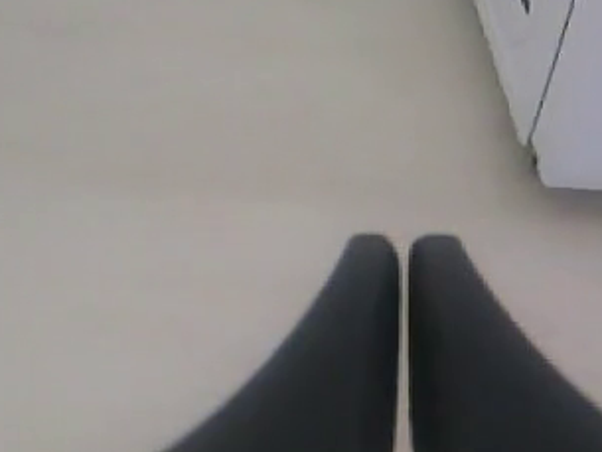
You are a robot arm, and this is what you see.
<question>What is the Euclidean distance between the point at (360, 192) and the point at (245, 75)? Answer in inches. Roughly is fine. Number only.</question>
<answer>4</answer>
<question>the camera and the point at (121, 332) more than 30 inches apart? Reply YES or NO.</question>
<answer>NO</answer>
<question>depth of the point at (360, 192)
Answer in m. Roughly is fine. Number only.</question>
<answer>0.42</answer>
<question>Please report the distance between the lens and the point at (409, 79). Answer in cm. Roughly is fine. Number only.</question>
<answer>49</answer>
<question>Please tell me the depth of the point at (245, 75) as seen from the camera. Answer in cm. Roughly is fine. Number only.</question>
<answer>48</answer>
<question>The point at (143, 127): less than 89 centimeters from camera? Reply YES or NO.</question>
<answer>YES</answer>
